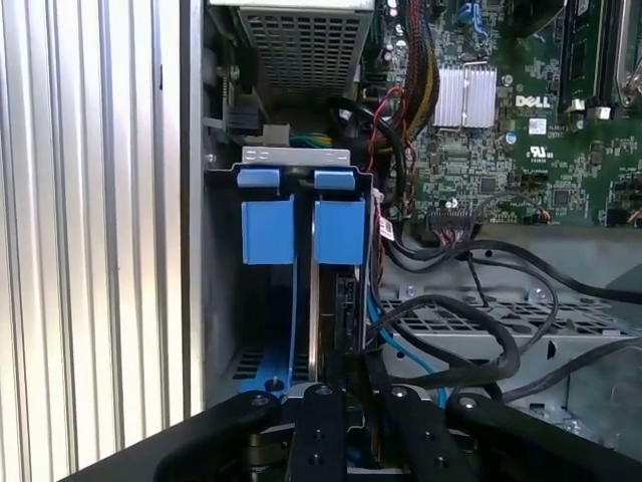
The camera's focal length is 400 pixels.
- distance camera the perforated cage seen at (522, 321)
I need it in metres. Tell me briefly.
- The perforated cage seen at (522, 321) sits about 0.256m away.
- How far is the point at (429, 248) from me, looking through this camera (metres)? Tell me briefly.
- About 0.306m.
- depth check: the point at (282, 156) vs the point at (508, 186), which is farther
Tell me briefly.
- The farther one is the point at (508, 186).
